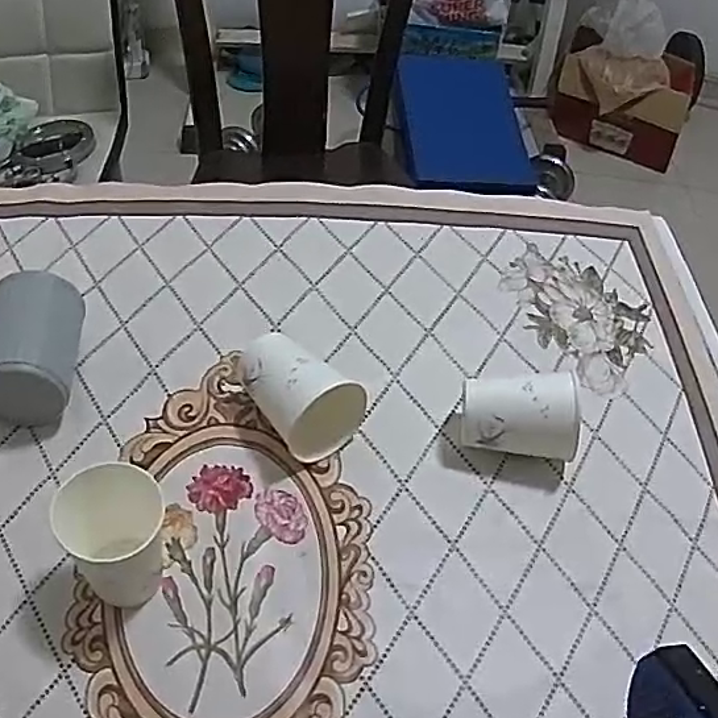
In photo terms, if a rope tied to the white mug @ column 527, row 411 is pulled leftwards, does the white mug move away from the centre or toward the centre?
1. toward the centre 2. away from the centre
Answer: 1.
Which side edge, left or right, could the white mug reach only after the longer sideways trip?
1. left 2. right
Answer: 1.
